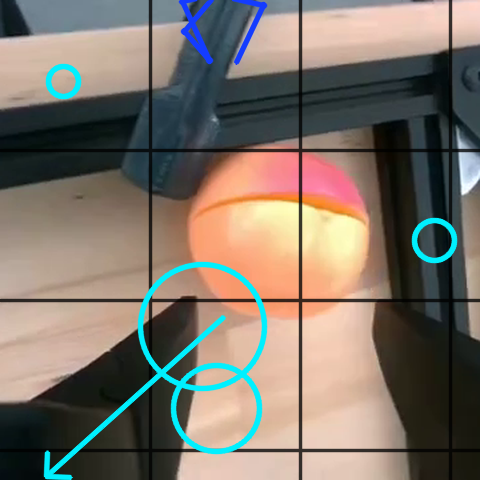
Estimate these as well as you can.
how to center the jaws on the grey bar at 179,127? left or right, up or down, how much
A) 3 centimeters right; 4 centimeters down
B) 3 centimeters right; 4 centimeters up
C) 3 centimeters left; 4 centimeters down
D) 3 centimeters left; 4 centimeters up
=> D
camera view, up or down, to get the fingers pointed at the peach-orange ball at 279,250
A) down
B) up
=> B
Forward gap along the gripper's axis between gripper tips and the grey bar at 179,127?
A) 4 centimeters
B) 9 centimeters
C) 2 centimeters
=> C
